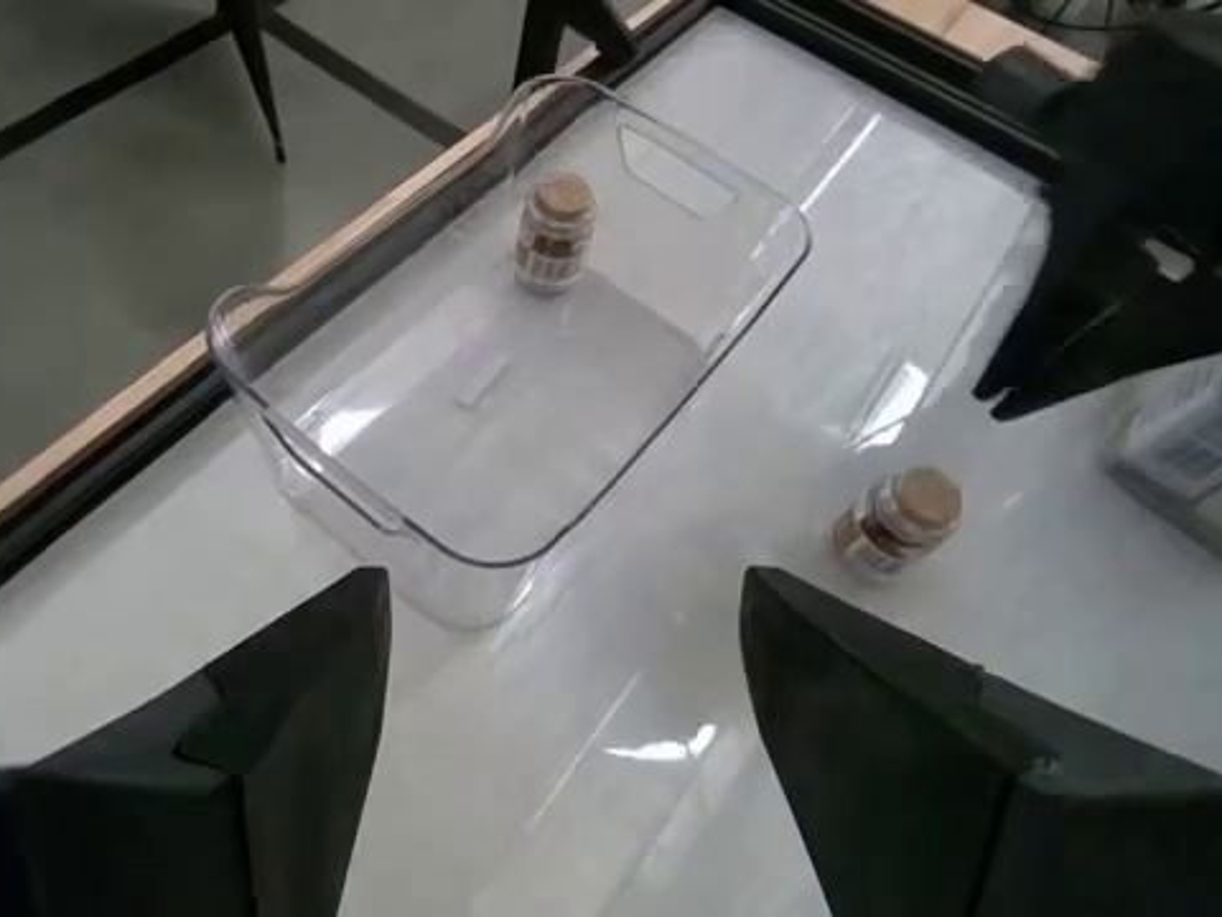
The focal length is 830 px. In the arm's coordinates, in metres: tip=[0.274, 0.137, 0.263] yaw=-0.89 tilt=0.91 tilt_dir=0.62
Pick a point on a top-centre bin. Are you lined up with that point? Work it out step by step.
Top-centre bin: at (520, 383)
Going straight down, the gripper lands at: (475, 863)
Offset right in the image ~ 0.020 m
Offset up in the image ~ 0.244 m
Image right, in the arm's axes = (cos(yaw), sin(yaw)) = (cos(-0.89), sin(-0.89)) = (0.629, -0.777)
Image up, in the arm's axes = (-sin(yaw), cos(yaw)) = (0.777, 0.629)
Move = offset right * image right + offset up * image up = 0.020 * (0.629, -0.777) + 0.244 * (0.777, 0.629) = (0.202, 0.138) m
Goal = tip + move = (0.274, 0.137) + (0.202, 0.138) = (0.476, 0.275) m
Length of the move = sqrt(0.202**2 + 0.138**2) = 0.245 m
Lined up (within 0.02 m)? 0.245 >= 0.02, so no
